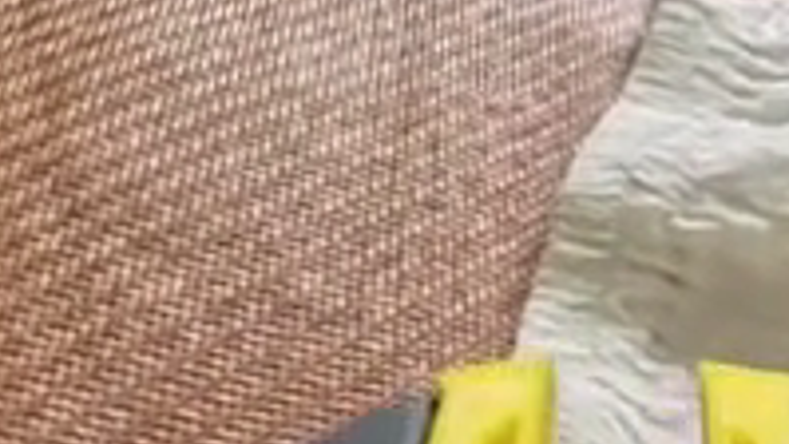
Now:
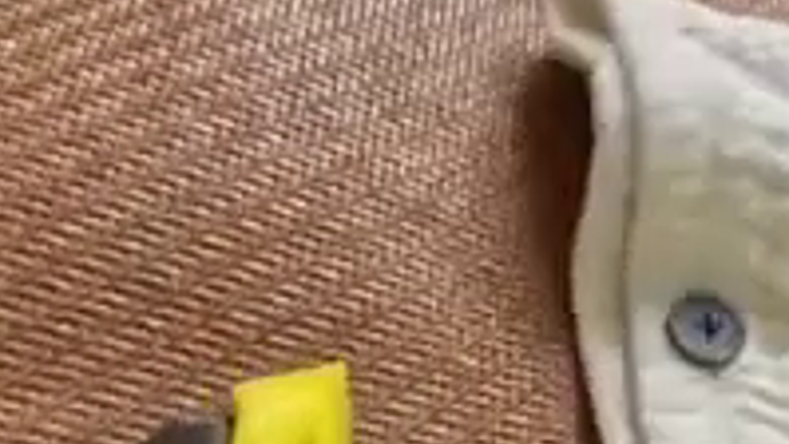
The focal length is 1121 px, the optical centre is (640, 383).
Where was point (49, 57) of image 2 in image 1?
out of view
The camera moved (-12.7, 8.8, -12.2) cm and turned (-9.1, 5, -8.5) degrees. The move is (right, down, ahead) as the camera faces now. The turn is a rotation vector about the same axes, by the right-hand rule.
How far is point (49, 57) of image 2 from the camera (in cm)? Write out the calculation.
Match in image 1: out of view, so can't triangulate
Estimated depth ≈ 51.0 cm
